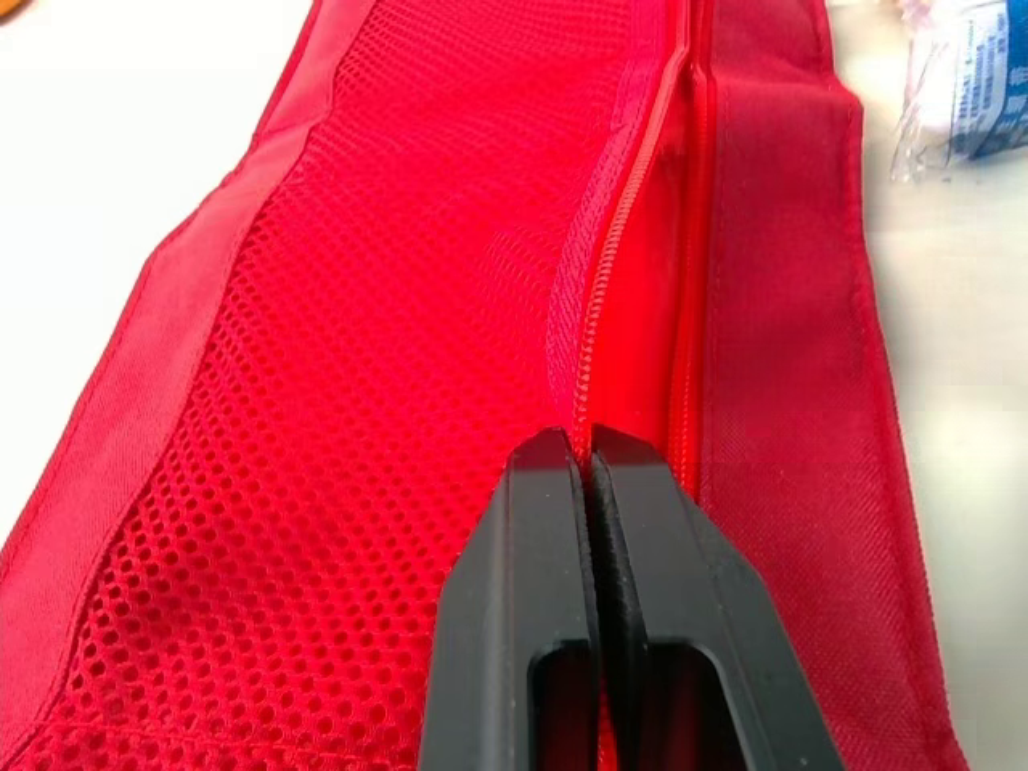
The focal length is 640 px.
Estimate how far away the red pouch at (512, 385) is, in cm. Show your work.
Physical size: about 18.6 cm
Endpoints: (87, 385), (889, 385)
Apparent size = 889 - 87 = 802 px
Depth = focal length * physical size / apparent size = 640 * 18.6 / 802 = 14.8 cm
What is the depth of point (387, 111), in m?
0.177
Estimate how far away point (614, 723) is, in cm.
6.6
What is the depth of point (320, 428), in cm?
12.7
